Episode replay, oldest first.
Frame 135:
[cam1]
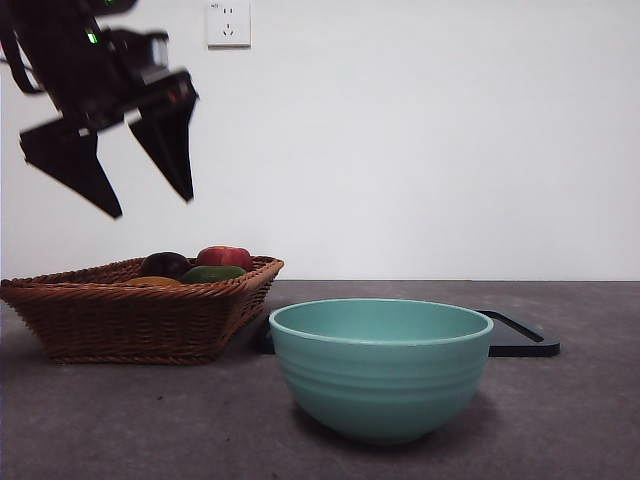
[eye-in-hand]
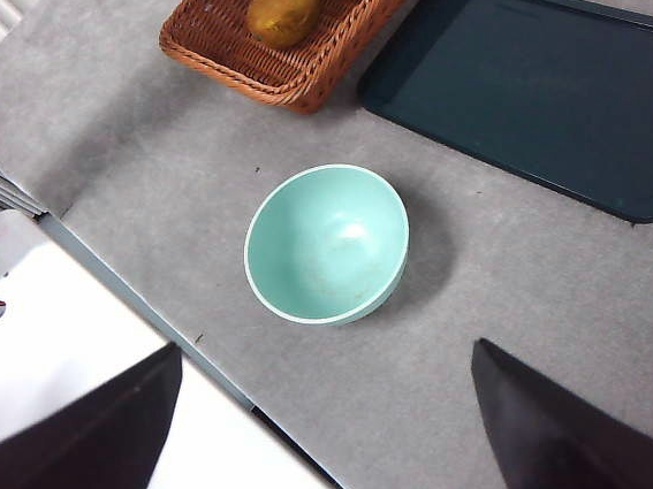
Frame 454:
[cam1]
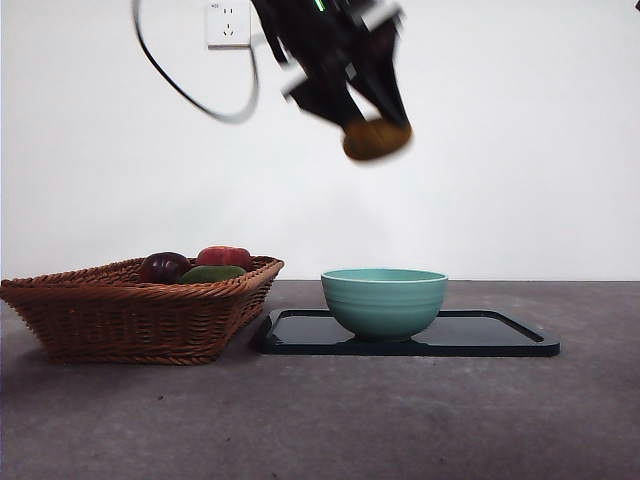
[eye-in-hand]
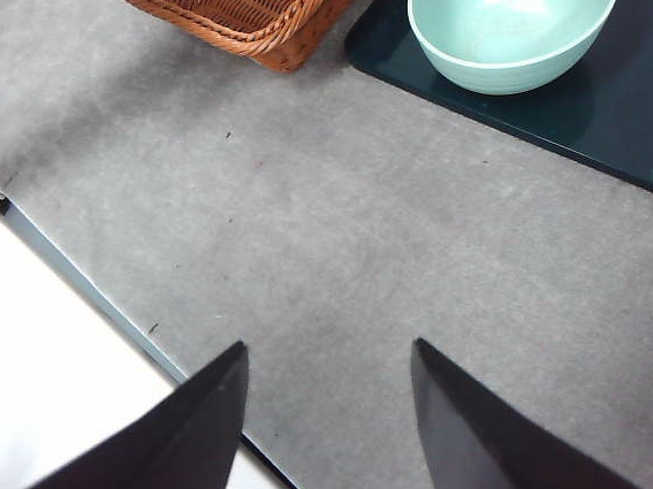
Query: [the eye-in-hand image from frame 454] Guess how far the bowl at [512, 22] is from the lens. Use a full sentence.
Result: Relative to the camera, the bowl at [512, 22] sits at a depth of 36.6 centimetres.
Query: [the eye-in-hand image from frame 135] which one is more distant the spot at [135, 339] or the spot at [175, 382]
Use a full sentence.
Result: Of the two, the spot at [135, 339] and the spot at [175, 382], the farther is the spot at [135, 339].
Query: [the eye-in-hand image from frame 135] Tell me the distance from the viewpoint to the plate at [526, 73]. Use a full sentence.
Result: Seen from the camera, the plate at [526, 73] lies at a depth of 41.6 centimetres.
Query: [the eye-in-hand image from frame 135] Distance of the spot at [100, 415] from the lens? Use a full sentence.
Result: The camera is separated from the spot at [100, 415] by 8.8 centimetres.
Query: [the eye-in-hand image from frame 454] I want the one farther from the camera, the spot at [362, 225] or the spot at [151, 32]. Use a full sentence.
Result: For the spot at [362, 225] versus the spot at [151, 32], the deeper object is the spot at [151, 32].
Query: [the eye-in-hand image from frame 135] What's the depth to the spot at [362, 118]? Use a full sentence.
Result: The distance between the lens and the spot at [362, 118] is 45.8 centimetres.
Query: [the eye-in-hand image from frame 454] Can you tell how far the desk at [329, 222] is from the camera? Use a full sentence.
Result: From the look of it, the desk at [329, 222] is 34.9 centimetres from the camera.
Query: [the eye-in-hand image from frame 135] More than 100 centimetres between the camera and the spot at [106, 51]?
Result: No.
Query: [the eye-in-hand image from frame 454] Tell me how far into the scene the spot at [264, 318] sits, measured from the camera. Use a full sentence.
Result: From the lens, the spot at [264, 318] is about 33.6 centimetres away.
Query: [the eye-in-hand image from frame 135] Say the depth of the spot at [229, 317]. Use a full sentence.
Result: The estimated depth of the spot at [229, 317] from the camera is 42.1 centimetres.
